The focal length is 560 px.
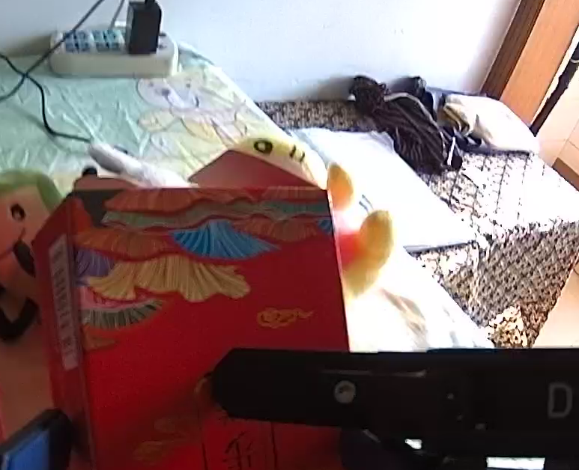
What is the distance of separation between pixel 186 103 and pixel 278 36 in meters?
0.342

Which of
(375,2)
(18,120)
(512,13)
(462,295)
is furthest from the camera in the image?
(512,13)

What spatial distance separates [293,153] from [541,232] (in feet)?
2.540

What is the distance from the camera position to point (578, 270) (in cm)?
223.4

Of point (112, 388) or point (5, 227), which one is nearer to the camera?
point (112, 388)

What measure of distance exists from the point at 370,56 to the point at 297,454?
1.080m

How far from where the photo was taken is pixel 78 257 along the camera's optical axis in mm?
120

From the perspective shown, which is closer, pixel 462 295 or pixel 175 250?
pixel 175 250

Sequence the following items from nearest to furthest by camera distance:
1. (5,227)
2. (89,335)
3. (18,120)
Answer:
(89,335) < (5,227) < (18,120)

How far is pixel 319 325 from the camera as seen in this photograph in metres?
0.146

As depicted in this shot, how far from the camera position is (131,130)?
0.594 meters

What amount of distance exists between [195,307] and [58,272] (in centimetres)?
3.6

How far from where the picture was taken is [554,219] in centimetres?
107.6

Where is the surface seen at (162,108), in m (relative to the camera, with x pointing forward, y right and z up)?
(0.649, -0.150, 0.154)

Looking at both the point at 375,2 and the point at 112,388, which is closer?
the point at 112,388

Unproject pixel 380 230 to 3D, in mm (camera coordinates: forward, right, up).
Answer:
(424, 70, 4)

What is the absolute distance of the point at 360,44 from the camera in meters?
1.072

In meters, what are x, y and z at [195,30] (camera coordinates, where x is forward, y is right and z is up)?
(0.829, -0.139, 0.325)

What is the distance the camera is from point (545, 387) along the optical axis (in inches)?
3.43

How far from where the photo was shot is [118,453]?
0.385 feet

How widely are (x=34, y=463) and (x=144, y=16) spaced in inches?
25.11

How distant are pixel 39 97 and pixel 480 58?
1.129 m

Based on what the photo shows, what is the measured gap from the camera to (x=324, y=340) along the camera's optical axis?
14.6 centimetres
